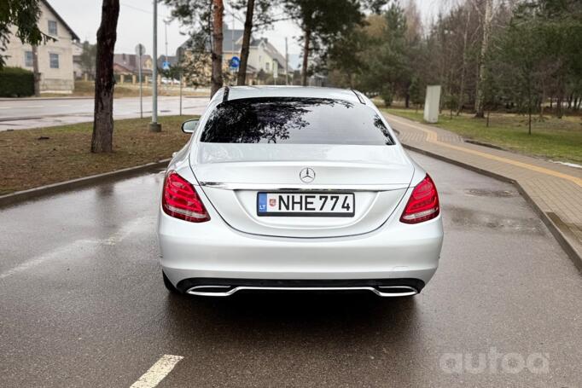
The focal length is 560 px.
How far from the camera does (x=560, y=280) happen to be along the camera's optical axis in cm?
501

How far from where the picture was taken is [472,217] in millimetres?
7605

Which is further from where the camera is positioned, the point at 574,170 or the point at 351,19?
the point at 351,19

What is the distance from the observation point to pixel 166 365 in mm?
3170

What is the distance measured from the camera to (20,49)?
55156 millimetres

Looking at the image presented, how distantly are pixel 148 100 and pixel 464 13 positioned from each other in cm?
2602

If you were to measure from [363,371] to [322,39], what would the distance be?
120ft

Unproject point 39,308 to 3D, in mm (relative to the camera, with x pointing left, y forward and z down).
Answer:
(1785, 3971, 812)

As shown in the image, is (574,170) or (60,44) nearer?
(574,170)

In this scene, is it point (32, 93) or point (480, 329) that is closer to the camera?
point (480, 329)

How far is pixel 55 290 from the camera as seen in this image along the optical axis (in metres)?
4.36

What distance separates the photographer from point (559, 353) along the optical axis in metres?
3.48

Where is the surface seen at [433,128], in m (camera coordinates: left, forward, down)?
(-6.82, 26.66, -3.13)

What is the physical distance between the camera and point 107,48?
1180 cm

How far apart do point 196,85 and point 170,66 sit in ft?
4.93

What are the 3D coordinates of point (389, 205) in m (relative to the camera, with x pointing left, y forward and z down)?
(-0.60, 3.42, 0.07)

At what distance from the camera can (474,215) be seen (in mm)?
7727

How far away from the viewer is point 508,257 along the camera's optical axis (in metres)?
5.70

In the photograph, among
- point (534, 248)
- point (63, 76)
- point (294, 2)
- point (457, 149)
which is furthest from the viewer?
point (63, 76)

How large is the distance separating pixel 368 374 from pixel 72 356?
5.61 ft

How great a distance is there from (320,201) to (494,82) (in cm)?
2673

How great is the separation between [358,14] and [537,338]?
29300 mm

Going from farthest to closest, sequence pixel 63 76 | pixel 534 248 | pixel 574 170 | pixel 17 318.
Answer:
1. pixel 63 76
2. pixel 574 170
3. pixel 534 248
4. pixel 17 318
